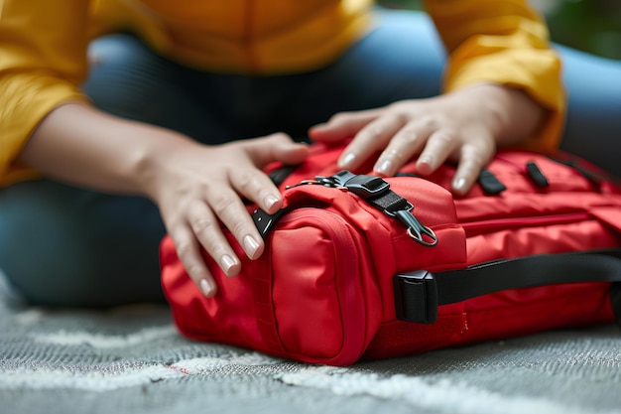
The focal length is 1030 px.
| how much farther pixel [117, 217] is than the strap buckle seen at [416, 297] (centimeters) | 32.2 |
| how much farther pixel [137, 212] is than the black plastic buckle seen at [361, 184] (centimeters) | 29.5 |
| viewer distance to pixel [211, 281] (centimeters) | 85.4 |
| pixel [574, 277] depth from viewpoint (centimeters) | 87.5 |
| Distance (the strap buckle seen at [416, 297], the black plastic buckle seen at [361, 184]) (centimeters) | 10.2 |
